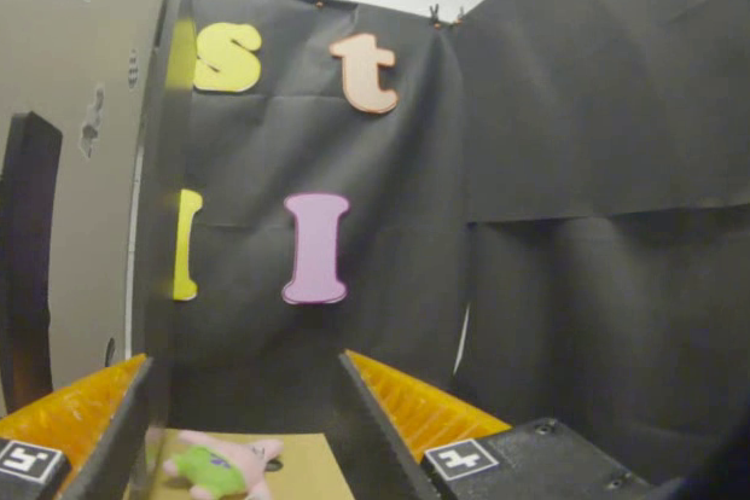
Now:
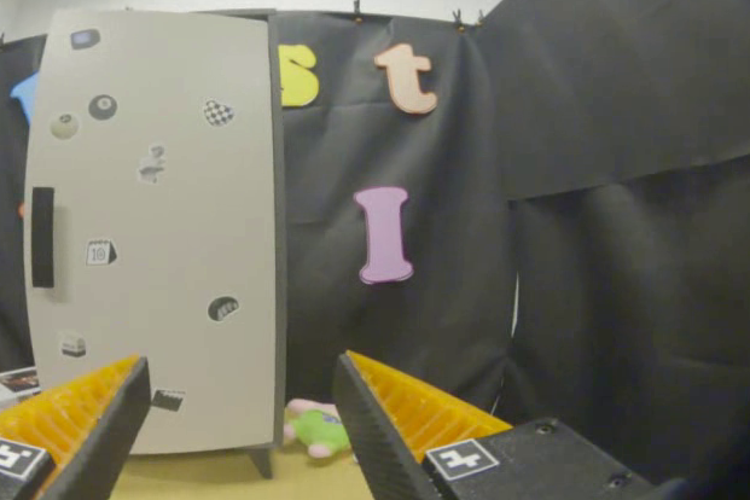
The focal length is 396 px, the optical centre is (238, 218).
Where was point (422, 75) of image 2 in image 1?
[383, 70]
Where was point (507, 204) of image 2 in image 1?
[466, 226]
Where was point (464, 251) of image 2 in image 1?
[407, 275]
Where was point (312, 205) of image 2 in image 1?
[234, 207]
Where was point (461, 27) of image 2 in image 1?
[437, 23]
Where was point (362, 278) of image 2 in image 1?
[285, 296]
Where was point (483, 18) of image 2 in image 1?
[464, 16]
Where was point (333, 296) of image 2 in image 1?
[248, 314]
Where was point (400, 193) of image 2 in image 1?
[340, 203]
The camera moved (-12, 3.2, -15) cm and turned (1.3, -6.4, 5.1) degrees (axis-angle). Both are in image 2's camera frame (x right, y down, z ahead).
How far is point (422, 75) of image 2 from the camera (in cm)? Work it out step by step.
Same point in image 1: (383, 70)
Lens distortion: too large to triangulate
Estimated depth ≈ 113.9 cm
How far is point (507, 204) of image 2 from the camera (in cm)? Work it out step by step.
Same point in image 1: (466, 226)
Lens distortion: too large to triangulate
Estimated depth ≈ 103.5 cm
